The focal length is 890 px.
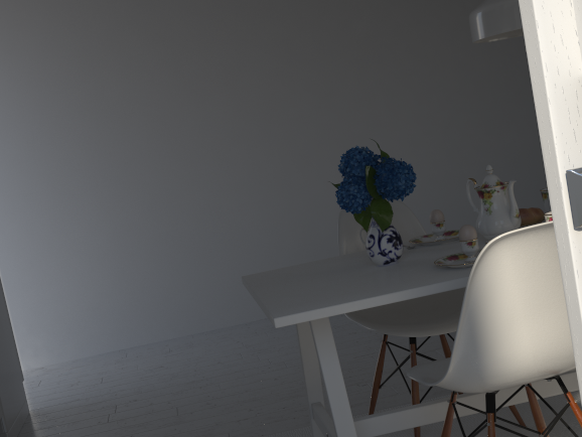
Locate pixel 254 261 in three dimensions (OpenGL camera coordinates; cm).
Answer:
(-23, -27, -556)

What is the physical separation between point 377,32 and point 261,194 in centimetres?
123

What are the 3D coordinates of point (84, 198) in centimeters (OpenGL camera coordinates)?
(-126, 12, -538)

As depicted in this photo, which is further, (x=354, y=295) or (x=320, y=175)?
(x=320, y=175)

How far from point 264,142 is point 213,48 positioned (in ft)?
2.11

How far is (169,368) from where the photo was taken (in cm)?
474

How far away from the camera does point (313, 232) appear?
18.4ft

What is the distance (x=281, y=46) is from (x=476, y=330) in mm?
3758

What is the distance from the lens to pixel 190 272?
5502mm

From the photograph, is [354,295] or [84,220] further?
[84,220]

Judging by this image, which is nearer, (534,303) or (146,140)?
(534,303)

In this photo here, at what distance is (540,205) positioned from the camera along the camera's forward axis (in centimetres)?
582

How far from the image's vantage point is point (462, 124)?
5705 mm

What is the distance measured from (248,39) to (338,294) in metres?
3.43

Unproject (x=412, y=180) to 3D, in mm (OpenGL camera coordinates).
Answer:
(341, 106, -2545)

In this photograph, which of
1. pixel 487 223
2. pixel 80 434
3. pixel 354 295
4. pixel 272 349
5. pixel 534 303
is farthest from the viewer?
pixel 272 349

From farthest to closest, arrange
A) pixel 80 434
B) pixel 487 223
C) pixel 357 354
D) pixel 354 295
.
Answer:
pixel 357 354 > pixel 80 434 > pixel 487 223 > pixel 354 295

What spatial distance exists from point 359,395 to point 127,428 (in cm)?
101

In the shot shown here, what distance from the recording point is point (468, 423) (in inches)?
121

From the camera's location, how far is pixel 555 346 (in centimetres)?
204

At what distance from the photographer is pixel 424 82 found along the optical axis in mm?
5650

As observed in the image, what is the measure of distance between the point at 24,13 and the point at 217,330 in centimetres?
223

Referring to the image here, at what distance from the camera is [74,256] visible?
5386 mm
